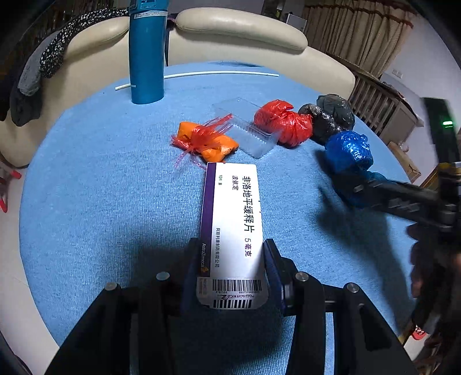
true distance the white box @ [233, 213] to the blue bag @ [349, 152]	16 centimetres.
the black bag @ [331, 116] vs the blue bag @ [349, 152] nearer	The blue bag.
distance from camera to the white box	13 centimetres.
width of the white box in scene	4 centimetres.
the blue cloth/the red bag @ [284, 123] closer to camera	The blue cloth.
